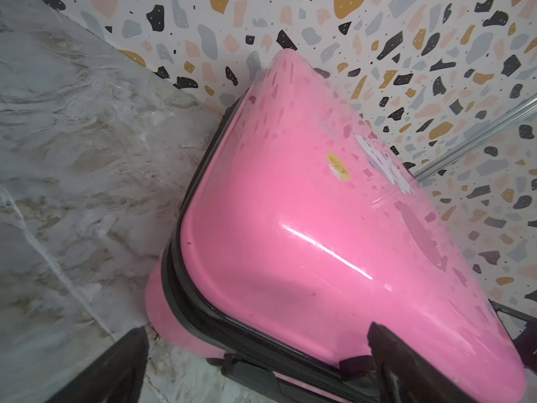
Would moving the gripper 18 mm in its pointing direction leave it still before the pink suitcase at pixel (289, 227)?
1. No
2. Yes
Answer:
2
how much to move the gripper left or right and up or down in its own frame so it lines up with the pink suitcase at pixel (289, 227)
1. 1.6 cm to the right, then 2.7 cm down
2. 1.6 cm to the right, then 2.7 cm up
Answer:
2
